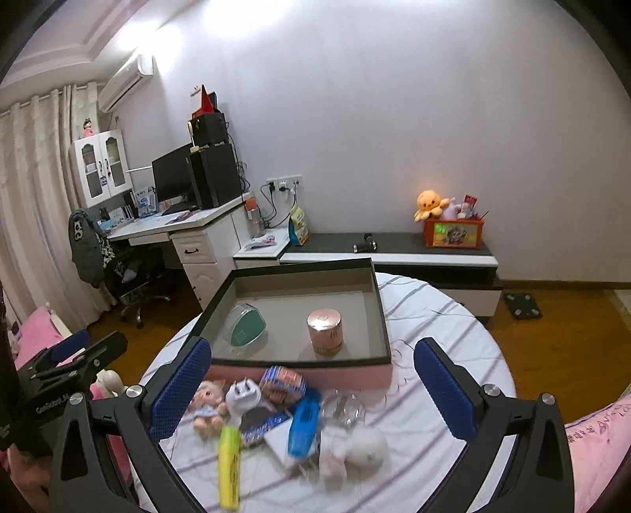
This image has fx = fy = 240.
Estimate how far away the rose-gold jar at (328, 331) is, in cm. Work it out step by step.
Physical size ≈ 4.3 cm
Opposite edges: (309, 334), (342, 330)
Size in pixels = √((342 − 309)² + (334 − 330)²) = 33 px
Distance from the camera = focal length × physical size / size in pixels = 240 × 4.3 / 33 = 31.3 cm
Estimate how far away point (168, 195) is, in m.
1.59
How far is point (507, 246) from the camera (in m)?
1.19
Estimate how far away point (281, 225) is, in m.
1.62
